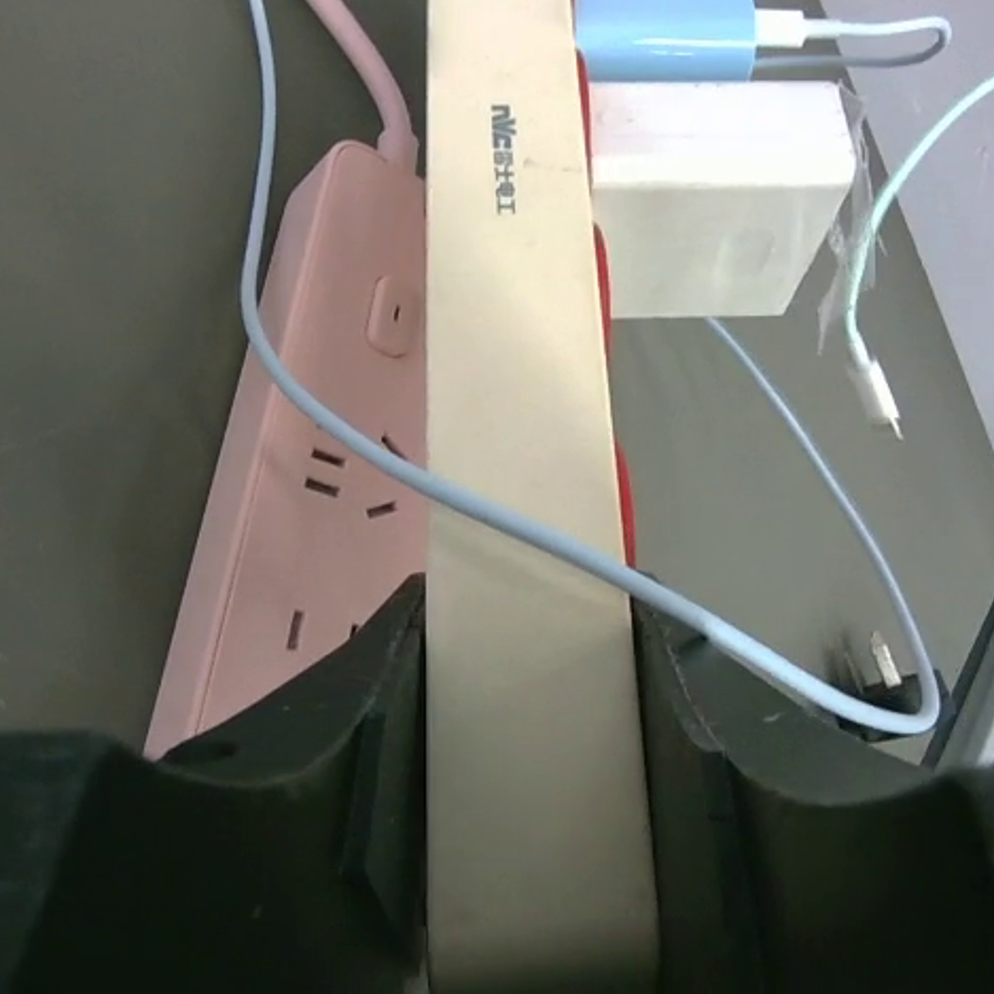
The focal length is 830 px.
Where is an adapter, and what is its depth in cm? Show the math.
Position in the image: (719, 168)
Endpoints: (723, 85), (723, 314)
Span in pixels = 314 - 85 = 229 px
Real span ~ 5.3 cm
Distance from the camera = focal length * real span / span in pixels = 830 * 5.3 / 229 = 19.2 cm
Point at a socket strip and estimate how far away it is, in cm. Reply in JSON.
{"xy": [507, 357], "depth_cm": 13.3}
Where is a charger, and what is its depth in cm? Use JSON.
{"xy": [662, 32], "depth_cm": 19.2}
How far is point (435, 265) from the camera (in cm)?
14.0
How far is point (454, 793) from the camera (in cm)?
10.6
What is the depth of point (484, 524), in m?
0.12
